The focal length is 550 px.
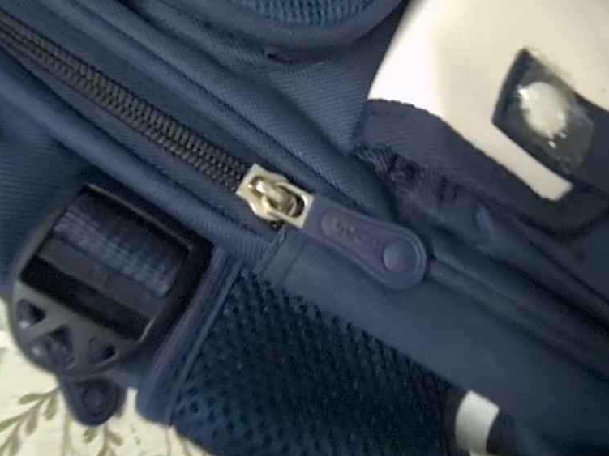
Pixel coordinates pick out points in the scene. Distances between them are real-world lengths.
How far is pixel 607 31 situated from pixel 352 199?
91 millimetres

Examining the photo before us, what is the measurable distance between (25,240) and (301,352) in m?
0.059

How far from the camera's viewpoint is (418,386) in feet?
0.416

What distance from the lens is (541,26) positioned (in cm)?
14.1

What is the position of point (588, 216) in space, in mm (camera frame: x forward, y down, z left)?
(137, -3, -75)

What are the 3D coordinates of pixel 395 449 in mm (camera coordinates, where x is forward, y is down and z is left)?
(118, 44, -20)

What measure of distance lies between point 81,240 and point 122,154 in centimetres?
1.9

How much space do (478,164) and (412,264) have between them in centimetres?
3.0

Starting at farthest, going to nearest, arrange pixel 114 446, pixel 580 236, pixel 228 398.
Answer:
1. pixel 114 446
2. pixel 580 236
3. pixel 228 398

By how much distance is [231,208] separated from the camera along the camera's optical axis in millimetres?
120

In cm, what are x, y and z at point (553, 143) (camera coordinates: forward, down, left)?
(13.7, -2.1, -6.6)

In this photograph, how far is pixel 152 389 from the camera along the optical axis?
11.5 centimetres

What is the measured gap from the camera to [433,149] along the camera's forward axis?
13.0 cm

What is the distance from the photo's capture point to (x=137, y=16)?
122 mm

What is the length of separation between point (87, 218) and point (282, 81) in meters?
0.051

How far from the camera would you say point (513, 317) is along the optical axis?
12.9cm

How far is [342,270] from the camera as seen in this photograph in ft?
0.399

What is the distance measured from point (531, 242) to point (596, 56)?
0.184 ft

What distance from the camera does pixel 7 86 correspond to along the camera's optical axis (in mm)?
118

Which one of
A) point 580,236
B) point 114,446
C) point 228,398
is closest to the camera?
point 228,398

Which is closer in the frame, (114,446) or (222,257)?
(222,257)

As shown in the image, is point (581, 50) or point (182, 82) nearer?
point (182, 82)

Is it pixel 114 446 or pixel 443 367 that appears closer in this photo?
pixel 443 367
